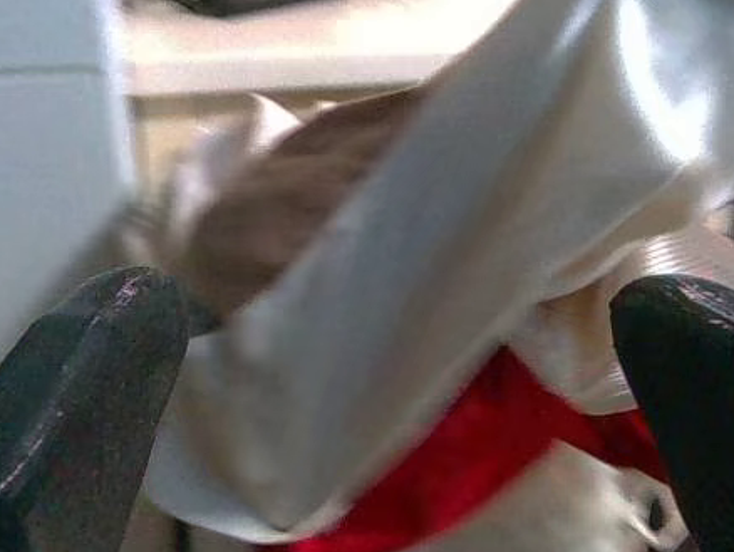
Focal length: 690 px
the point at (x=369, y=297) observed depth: 28.6 centimetres
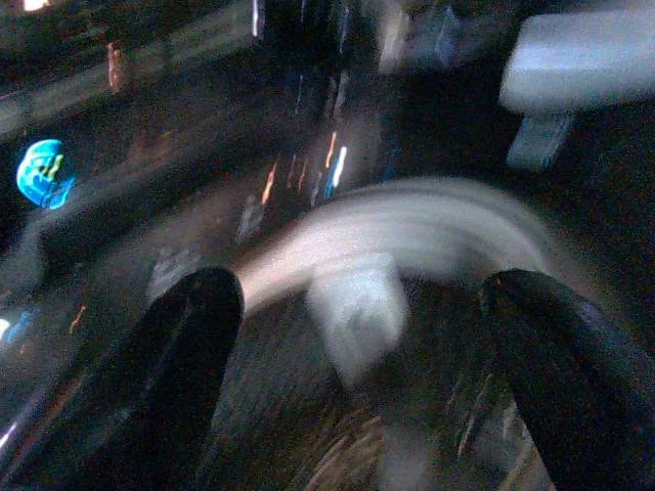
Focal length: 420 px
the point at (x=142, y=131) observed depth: 30.0 centimetres
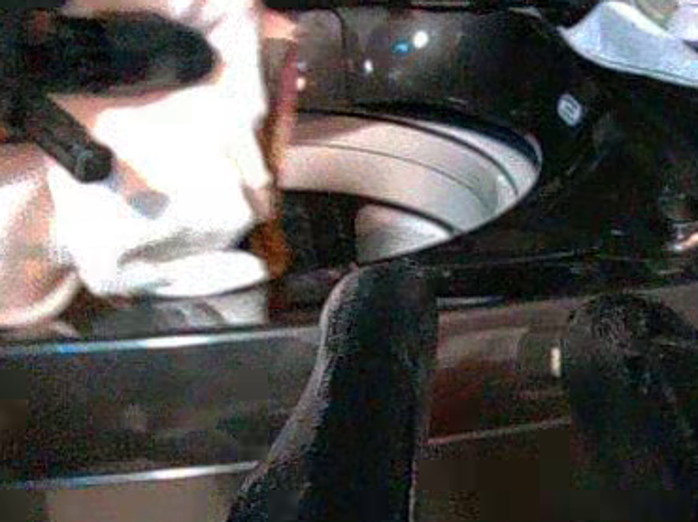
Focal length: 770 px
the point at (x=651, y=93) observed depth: 38.2 centimetres
